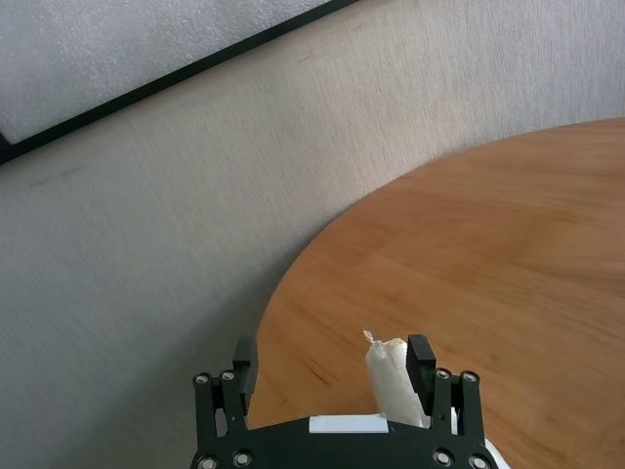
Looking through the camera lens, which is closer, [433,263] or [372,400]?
[372,400]

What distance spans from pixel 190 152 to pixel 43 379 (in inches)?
13.98

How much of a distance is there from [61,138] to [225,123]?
0.17 metres

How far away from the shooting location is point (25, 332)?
0.47 metres

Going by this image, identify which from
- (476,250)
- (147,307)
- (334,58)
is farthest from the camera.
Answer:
(147,307)

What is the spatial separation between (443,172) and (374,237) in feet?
0.51

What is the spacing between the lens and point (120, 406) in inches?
21.68

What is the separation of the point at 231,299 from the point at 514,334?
1.224ft

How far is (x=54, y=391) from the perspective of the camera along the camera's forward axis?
0.51 m

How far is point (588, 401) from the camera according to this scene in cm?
23.2

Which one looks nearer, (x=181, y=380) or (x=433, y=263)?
(x=433, y=263)

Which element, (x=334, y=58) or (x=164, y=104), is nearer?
(x=164, y=104)

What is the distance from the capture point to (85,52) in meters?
0.37

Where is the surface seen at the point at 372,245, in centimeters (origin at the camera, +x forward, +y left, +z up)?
(45.2, -7.6, -0.9)

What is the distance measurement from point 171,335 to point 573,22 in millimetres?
754

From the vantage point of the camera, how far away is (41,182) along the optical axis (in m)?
0.41

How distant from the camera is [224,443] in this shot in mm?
104

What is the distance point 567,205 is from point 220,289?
1.405 ft

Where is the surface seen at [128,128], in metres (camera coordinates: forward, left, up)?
(0.423, 0.199, 0.122)

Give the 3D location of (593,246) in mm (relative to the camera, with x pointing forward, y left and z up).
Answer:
(327, -246, -7)

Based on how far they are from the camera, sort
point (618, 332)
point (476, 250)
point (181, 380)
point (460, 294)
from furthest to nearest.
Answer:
point (181, 380) → point (476, 250) → point (460, 294) → point (618, 332)

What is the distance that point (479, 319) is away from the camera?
311 millimetres

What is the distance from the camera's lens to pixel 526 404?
24.4cm
